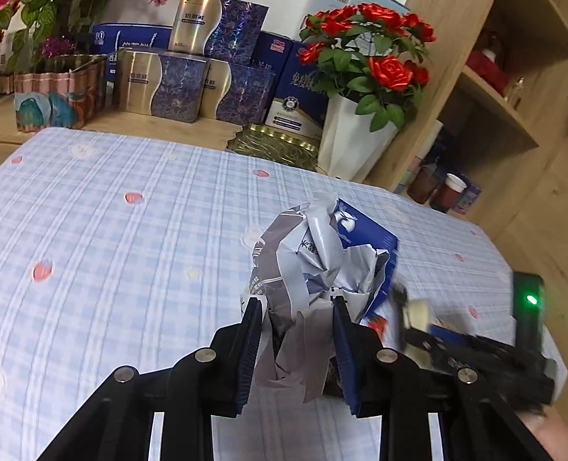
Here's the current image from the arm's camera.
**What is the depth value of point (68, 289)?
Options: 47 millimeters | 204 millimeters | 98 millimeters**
204 millimeters

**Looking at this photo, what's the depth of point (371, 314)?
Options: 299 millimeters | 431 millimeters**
299 millimeters

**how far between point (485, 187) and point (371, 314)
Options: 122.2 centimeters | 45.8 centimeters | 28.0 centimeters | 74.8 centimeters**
74.8 centimeters

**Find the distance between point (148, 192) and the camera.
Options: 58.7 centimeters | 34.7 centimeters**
34.7 centimeters

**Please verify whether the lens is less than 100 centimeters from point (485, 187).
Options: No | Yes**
Yes

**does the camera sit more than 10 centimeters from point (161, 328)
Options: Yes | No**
Yes

